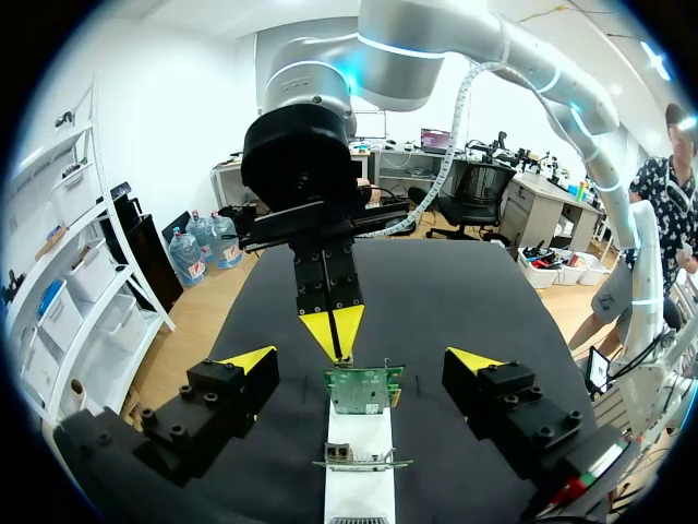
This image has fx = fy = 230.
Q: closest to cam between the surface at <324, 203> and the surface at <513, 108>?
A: surface at <324, 203>
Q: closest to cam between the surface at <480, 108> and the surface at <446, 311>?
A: surface at <446, 311>
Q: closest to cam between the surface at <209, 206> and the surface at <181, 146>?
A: surface at <181, 146>
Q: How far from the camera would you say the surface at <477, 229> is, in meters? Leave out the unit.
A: 2.10
